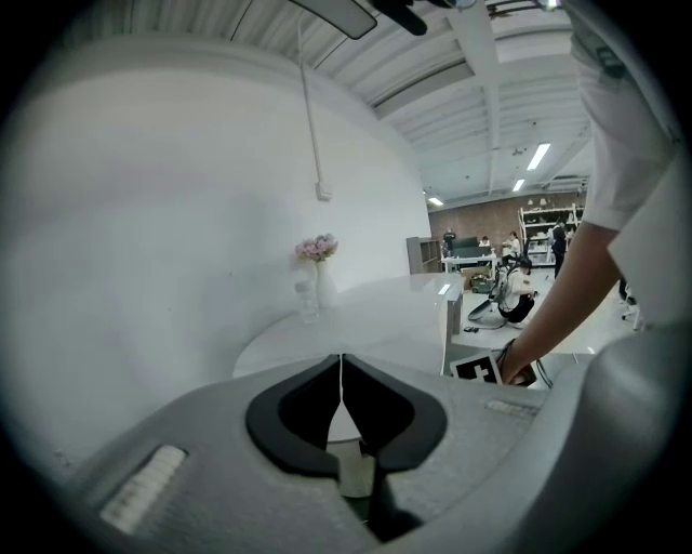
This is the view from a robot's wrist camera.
1. Next, the distance between the spot at pixel [341, 194] and the spot at pixel [285, 293]. [cm] Round it. Answer in a sentence.
distance from the spot at pixel [341, 194] to the spot at pixel [285, 293] is roughly 67 centimeters
2. At what distance from the camera does the spot at pixel [341, 194] appear? [cm] Round it. Answer in a sentence.
The camera sees the spot at pixel [341, 194] at a depth of 94 centimeters.
3. How far away from the viewer does the spot at pixel [362, 326] sit? [cm] Round it. Answer in a sentence.
The spot at pixel [362, 326] lies at roughly 48 centimeters from the camera.
